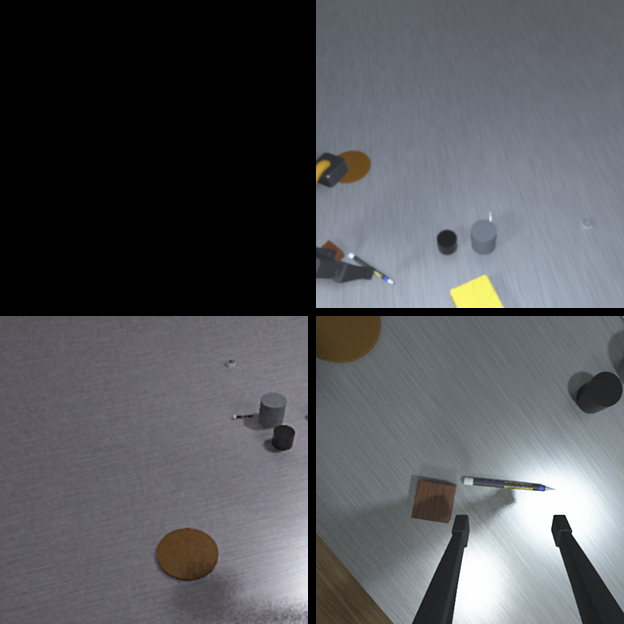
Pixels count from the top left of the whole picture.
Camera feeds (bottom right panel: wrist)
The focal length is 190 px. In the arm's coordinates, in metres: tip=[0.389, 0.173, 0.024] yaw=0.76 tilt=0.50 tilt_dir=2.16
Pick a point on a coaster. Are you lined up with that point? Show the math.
Coaster: pixel (336, 336)
Going straight down, the gripper lands at: (501, 507)
Error right in the image ~ -0.166 m
Error up in the image ~ 0.178 m
Image right, in the arm's axes = (cos(yaw), sin(yaw)) = (cos(0.76), sin(0.76)) = (0.725, 0.689)
Image up, in the arm's axes = (-sin(yaw), cos(yaw)) = (-0.689, 0.725)
Move = error right * image right + error up * image up = -0.166 * (0.725, 0.689) + 0.178 * (-0.689, 0.725) = (-0.243, 0.015) m
New position = tip + move = (0.389, 0.173) + (-0.243, 0.015) = (0.146, 0.188) m
Length of the move = sqrt((-0.243)**2 + 0.015**2) = 0.243 m
Lined up (within 0.02 m)? 0.243 >= 0.02, so no
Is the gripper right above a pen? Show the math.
Pen: pixel (506, 484)
Going straight down, the gripper lands at: (501, 507)
Error right in the image ~ 0.004 m
Error up in the image ~ 0.026 m
Image right, in the arm's axes = (cos(yaw), sin(yaw)) = (cos(0.76), sin(0.76)) = (0.725, 0.689)
Image up, in the arm's axes = (-sin(yaw), cos(yaw)) = (-0.689, 0.725)
Move = error right * image right + error up * image up = 0.004 * (0.725, 0.689) + 0.026 * (-0.689, 0.725) = (-0.015, 0.022) m
New position = tip + move = (0.389, 0.173) + (-0.015, 0.022) = (0.374, 0.195) m
Length of the move = sqrt((-0.015)**2 + 0.022**2) = 0.027 m
Lined up (within 0.02 m)? 0.027 >= 0.02, so no
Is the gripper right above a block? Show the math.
Block: pixel (433, 501)
Going straight down, the gripper lands at: (501, 507)
Error right in the image ~ -0.070 m
Error up in the image ~ 0.012 m
Image right, in the arm's axes = (cos(yaw), sin(yaw)) = (cos(0.76), sin(0.76)) = (0.725, 0.689)
Image up, in the arm's axes = (-sin(yaw), cos(yaw)) = (-0.689, 0.725)
Move = error right * image right + error up * image up = -0.070 * (0.725, 0.689) + 0.012 * (-0.689, 0.725) = (-0.059, -0.040) m
New position = tip + move = (0.389, 0.173) + (-0.059, -0.040) = (0.330, 0.133) m
Length of the move = sqrt((-0.059)**2 + (-0.040)**2) = 0.071 m
Lined up (within 0.02 m)? 0.071 >= 0.02, so no
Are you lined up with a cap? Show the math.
Cap: pixel (599, 393)
Going straight down, the gripper lands at: (501, 507)
Error right in the image ~ 0.096 m
Error up in the image ~ 0.118 m
Image right, in the arm's axes = (cos(yaw), sin(yaw)) = (cos(0.76), sin(0.76)) = (0.725, 0.689)
Image up, in the arm's axes = (-sin(yaw), cos(yaw)) = (-0.689, 0.725)
Move = error right * image right + error up * image up = 0.096 * (0.725, 0.689) + 0.118 * (-0.689, 0.725) = (-0.012, 0.152) m
New position = tip + move = (0.389, 0.173) + (-0.012, 0.152) = (0.377, 0.325) m
Length of the move = sqrt((-0.012)**2 + 0.152**2) = 0.152 m
Lined up (within 0.02 m)? 0.152 >= 0.02, so no
